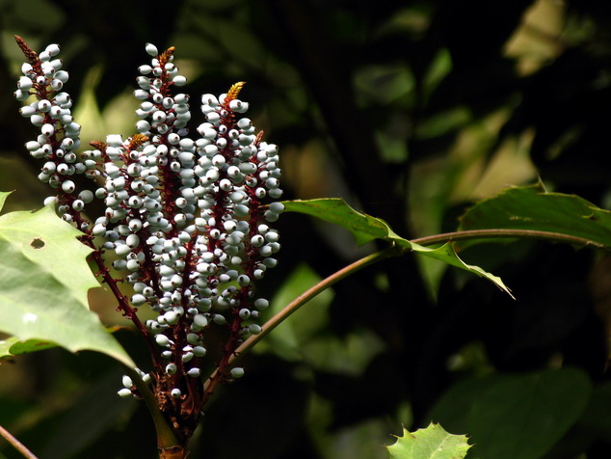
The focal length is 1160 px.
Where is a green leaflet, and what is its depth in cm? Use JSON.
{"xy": [380, 231], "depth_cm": 64.3}
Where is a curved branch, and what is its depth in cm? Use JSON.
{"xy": [299, 304], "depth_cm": 62.5}
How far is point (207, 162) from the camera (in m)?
0.57
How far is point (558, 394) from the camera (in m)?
0.93
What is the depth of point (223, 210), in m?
0.58
